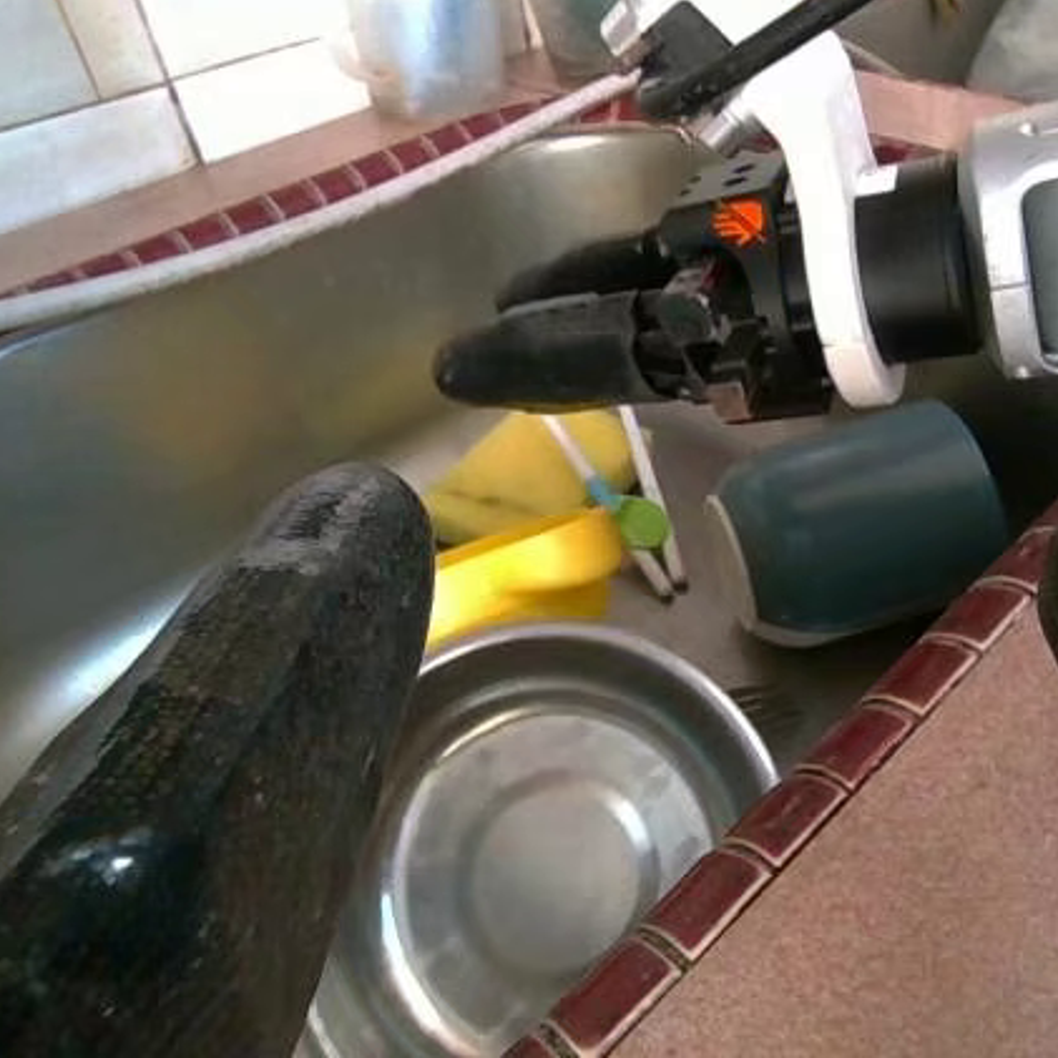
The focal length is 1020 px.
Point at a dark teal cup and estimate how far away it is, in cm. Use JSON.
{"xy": [863, 516], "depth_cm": 36.0}
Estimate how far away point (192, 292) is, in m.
0.381
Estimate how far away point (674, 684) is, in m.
0.303
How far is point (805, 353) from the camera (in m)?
0.235
